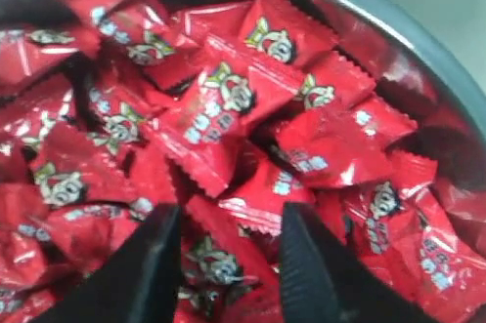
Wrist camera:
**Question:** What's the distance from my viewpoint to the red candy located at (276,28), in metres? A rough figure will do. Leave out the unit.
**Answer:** 0.14

